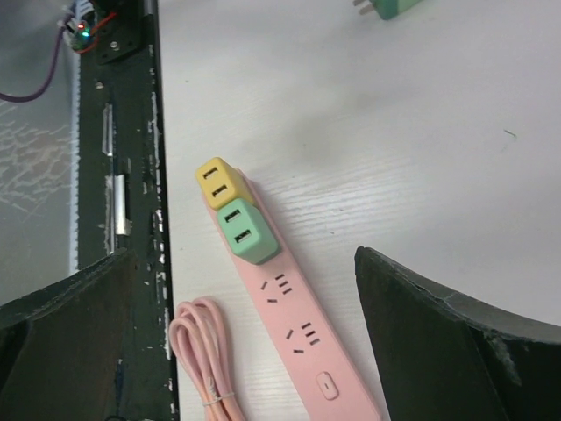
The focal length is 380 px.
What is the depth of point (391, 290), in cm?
11.0
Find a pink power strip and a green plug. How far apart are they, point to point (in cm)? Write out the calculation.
Pink power strip: at (330, 388), depth ≈ 26.3 cm
Green plug: at (245, 230), depth ≈ 26.8 cm
Gap in the image plane ≈ 12.5 cm
Depth gap = 26.8 - 26.3 = 0.5 cm
Distance = √(gap in the image plane² + depth gap²) = √(12.5² + 0.5²) = 12.5 cm
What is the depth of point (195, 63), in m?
0.425
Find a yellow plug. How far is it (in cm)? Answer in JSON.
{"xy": [223, 183], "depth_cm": 28.6}
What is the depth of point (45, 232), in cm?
45.2
